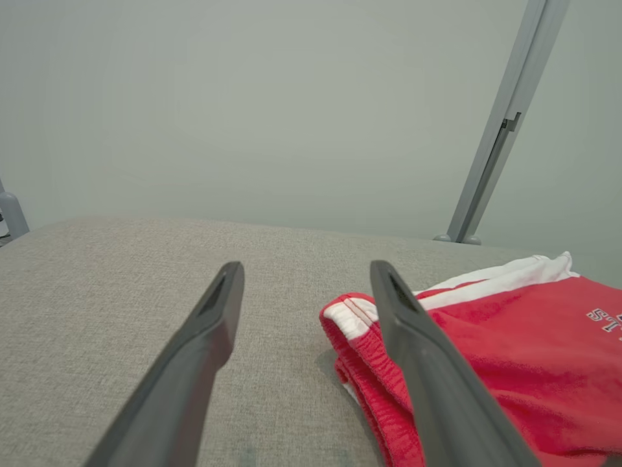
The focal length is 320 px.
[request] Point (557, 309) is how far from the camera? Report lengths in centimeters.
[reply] About 24.6 cm
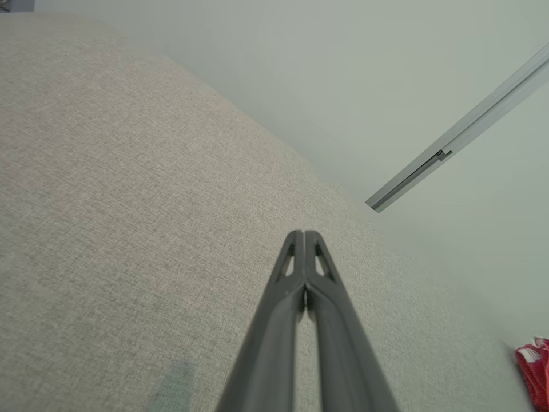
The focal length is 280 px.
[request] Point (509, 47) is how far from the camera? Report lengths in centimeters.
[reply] About 53.6 cm
